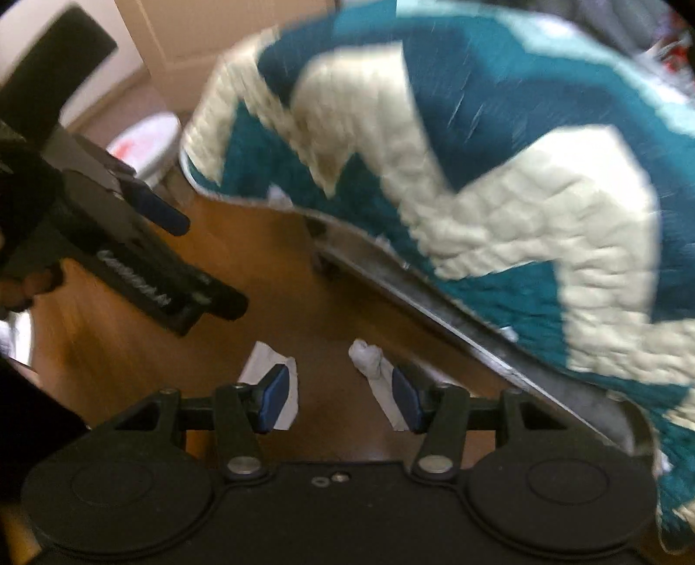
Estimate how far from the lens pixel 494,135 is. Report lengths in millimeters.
137 mm.

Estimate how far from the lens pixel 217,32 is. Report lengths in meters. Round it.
Somewhere near 0.67 m.

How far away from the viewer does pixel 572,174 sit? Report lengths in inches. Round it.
Close to 5 in.

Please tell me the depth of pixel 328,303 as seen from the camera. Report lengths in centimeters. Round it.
Looks like 53 cm.

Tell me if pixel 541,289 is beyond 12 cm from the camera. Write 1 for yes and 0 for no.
1

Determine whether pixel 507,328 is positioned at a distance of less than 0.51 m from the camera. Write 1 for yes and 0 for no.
1

